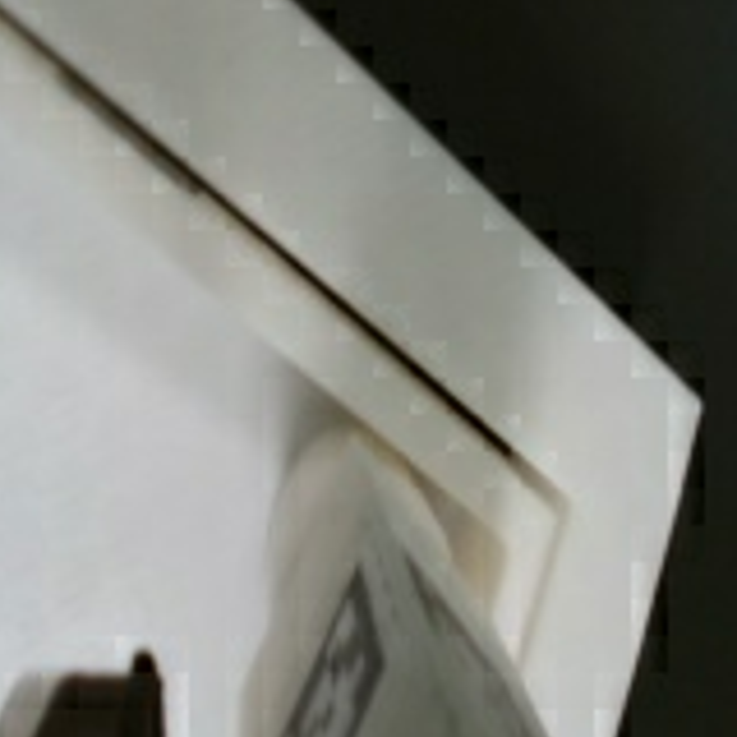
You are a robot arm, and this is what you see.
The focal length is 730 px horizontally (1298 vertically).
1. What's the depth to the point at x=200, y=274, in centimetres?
11.6 cm
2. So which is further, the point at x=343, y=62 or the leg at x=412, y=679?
The point at x=343, y=62
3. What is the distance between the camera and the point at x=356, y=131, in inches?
4.5 in
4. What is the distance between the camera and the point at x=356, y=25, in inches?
5.6 in
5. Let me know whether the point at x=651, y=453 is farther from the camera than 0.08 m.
Yes
